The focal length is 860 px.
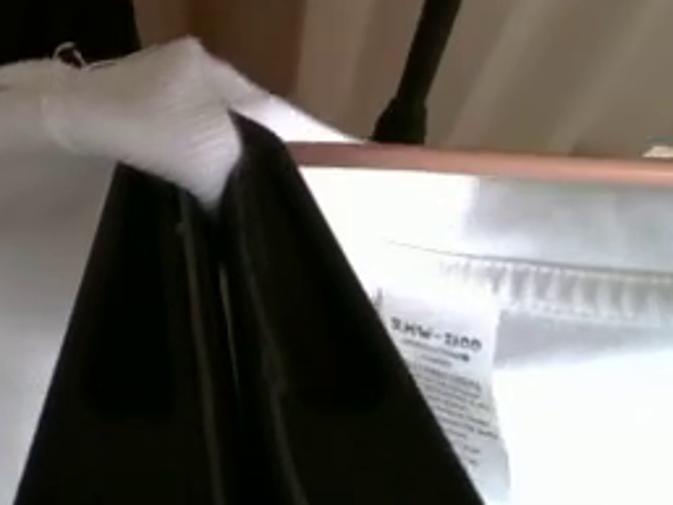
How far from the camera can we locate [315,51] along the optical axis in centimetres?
90.3

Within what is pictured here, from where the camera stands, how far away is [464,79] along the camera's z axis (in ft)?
3.259

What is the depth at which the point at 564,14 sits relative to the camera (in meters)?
0.918

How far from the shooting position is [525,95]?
3.487 feet

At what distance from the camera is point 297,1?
823 mm
